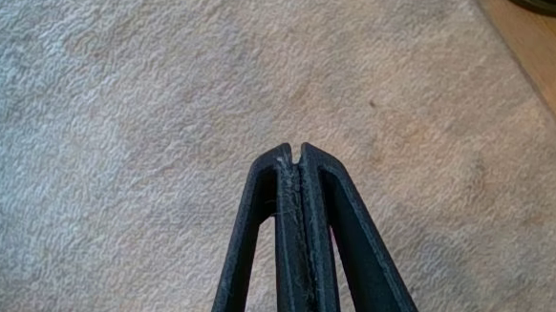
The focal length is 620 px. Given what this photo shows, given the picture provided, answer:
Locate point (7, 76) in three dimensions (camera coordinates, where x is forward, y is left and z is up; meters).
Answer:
(0.621, 0.275, 0.080)

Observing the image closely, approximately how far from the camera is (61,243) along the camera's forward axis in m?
0.615

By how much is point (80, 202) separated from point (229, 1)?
25.4 cm

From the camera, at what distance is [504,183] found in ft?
2.135

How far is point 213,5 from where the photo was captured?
0.641 meters

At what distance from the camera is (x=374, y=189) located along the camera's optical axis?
637 mm

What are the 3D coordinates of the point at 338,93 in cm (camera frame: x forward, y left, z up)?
(64.5, -6.0, 6.2)

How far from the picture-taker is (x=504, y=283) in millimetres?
645

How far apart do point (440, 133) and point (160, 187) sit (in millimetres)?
291

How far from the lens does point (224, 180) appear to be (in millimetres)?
631

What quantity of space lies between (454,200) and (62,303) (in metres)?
0.412

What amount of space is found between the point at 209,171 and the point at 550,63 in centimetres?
36.8

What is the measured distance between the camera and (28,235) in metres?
0.613

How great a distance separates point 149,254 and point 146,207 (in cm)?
4.8

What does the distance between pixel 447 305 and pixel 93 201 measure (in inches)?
14.82

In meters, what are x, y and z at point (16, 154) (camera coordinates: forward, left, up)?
(0.617, 0.265, 0.001)

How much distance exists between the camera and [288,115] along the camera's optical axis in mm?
640

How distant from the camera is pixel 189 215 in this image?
0.626 meters
